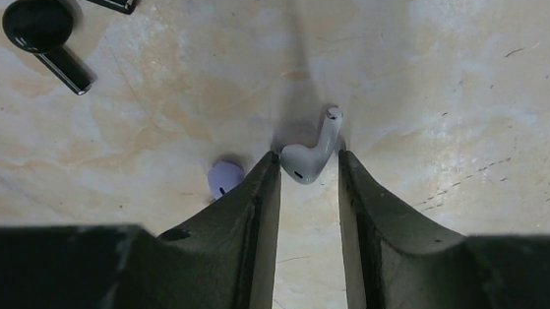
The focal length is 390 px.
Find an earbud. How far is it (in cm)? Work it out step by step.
Pixel: (304, 162)
Edge pixels: (289, 174), (342, 121)
Span in the image = √((342 − 289)² + (174 − 121)²) = 75 px
Physical span ≈ 2.9 cm
Depth = focal length × physical span / span in the image = 390 × 2.9 / 75 = 15.1 cm
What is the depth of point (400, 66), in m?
0.13
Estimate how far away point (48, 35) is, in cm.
10.7
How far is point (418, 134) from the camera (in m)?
0.15
